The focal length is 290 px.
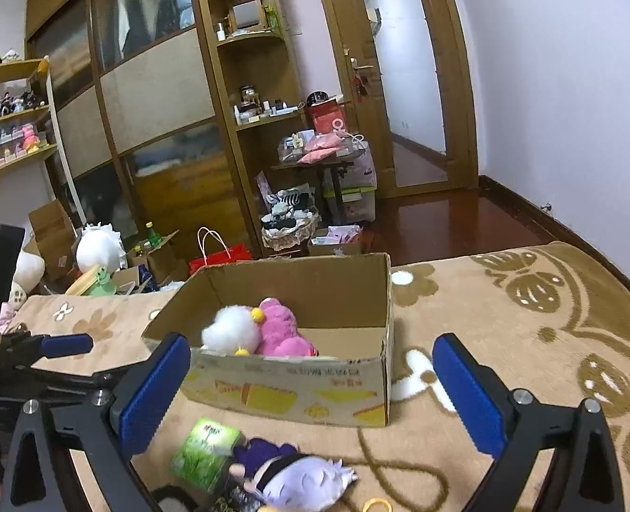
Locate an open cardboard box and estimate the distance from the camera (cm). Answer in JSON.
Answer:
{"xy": [294, 386], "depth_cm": 22.1}

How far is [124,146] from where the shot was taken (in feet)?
4.035

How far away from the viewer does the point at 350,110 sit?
5.460 ft

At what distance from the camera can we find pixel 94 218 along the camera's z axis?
5.015 ft

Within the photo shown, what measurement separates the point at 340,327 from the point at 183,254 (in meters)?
1.446

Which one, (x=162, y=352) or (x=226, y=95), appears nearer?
(x=162, y=352)

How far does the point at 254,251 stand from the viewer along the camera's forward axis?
4.812 ft

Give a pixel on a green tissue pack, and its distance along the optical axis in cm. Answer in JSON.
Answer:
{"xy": [207, 452], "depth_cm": 21.1}

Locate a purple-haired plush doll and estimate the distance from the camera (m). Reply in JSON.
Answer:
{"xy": [299, 481], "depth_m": 0.161}

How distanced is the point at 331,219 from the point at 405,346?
4.315ft

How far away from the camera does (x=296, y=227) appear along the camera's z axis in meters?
1.313

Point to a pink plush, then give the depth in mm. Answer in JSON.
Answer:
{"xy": [280, 330], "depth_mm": 303}

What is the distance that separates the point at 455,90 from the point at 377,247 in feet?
4.053

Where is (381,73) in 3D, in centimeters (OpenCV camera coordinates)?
(42.4, -115.6, 154.6)

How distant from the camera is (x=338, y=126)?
5.158 feet

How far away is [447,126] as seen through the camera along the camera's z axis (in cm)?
169.2

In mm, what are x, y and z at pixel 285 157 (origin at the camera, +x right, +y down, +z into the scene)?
(-137, -456, 1296)

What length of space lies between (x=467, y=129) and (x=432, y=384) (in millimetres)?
1979

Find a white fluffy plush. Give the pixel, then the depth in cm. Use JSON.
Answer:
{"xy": [233, 330], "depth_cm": 26.5}

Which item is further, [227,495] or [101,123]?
[101,123]

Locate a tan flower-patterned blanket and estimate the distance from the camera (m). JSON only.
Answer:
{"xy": [525, 316], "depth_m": 0.290}

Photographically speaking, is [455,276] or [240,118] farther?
[240,118]

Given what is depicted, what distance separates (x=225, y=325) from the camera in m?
0.268
